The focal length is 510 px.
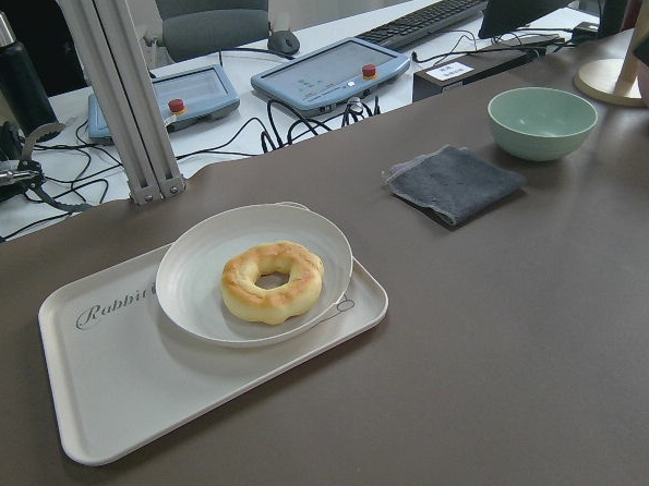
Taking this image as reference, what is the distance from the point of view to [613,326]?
0.461 metres

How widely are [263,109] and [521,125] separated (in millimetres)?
543

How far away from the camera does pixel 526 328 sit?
46.6cm

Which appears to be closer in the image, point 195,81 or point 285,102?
point 285,102

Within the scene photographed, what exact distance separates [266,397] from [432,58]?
3.164 ft

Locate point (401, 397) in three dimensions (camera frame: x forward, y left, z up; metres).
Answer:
(0.423, -0.065, -0.129)

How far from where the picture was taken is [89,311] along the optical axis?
52.0 centimetres

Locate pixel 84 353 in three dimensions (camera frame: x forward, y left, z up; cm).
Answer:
(48.0, 22.7, -10.5)

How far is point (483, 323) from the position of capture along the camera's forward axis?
47.4 centimetres

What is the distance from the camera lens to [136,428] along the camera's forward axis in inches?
16.42

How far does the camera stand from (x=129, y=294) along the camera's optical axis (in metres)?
0.533

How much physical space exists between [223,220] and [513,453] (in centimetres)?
37.6

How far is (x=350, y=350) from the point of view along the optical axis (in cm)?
46.3

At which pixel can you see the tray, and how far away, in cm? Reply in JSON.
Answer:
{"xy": [120, 398], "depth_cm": 44.0}

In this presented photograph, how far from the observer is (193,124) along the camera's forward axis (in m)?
1.024

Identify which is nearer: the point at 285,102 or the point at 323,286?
the point at 323,286

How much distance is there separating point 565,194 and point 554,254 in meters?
0.113

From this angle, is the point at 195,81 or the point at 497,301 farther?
the point at 195,81
